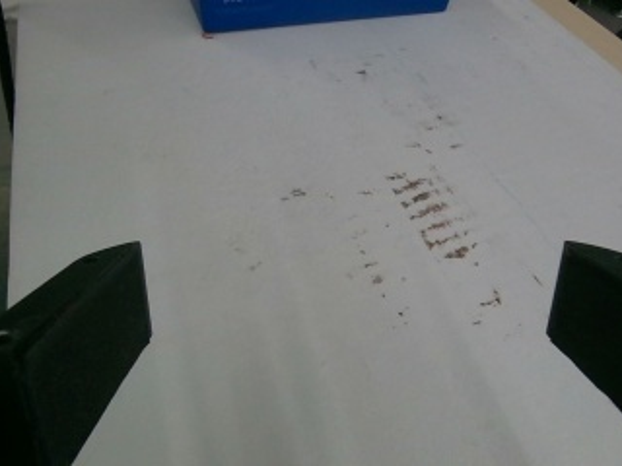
extra camera distance the spot at (x=296, y=96) compared to the spot at (x=302, y=424): 134mm
line length the white sheet near (x=288, y=321) to the spot at (x=306, y=420): 48mm
estimated depth of the white sheet near (x=288, y=321): 215mm
